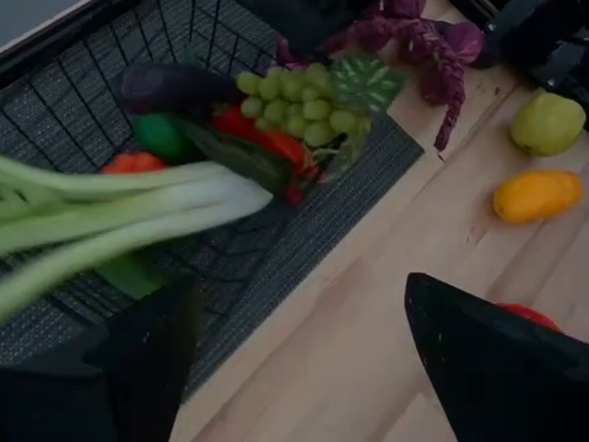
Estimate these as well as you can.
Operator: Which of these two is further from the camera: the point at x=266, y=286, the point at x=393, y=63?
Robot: the point at x=393, y=63
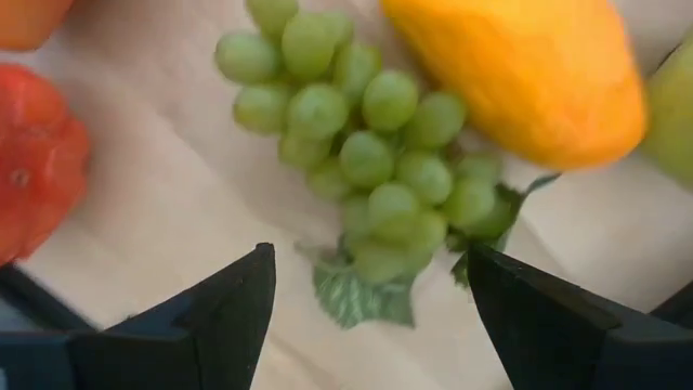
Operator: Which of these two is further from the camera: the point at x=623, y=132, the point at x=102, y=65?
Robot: the point at x=102, y=65
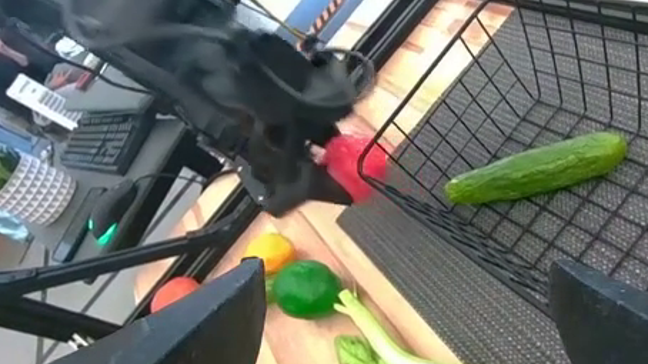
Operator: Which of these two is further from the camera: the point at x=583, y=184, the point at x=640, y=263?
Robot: the point at x=583, y=184
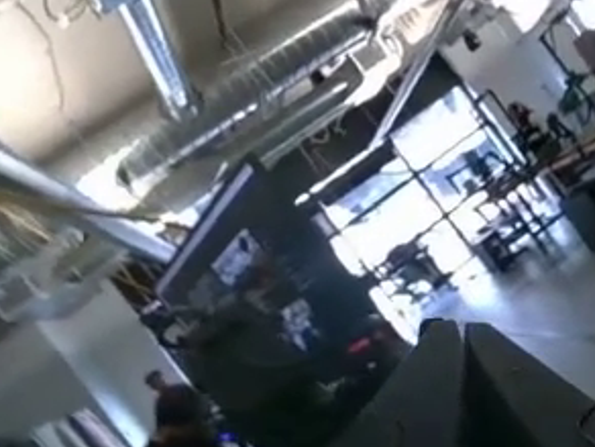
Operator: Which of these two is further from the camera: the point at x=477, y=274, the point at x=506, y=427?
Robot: the point at x=477, y=274
